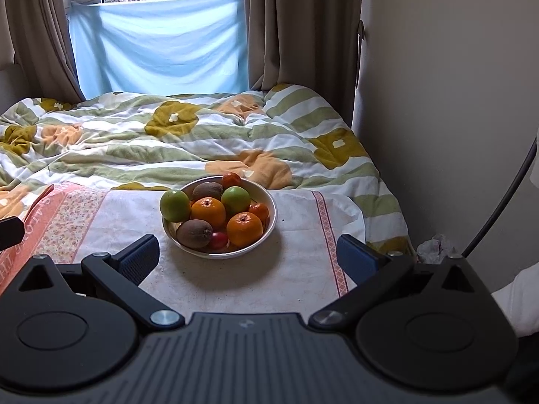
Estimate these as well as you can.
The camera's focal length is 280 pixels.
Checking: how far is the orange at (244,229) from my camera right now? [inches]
around 16.7 in

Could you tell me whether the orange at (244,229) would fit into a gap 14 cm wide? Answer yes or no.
yes

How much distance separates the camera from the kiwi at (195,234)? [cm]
around 40.5 cm

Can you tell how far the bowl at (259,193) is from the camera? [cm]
around 52.3 cm

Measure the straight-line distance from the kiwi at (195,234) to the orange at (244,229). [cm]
around 7.7 cm

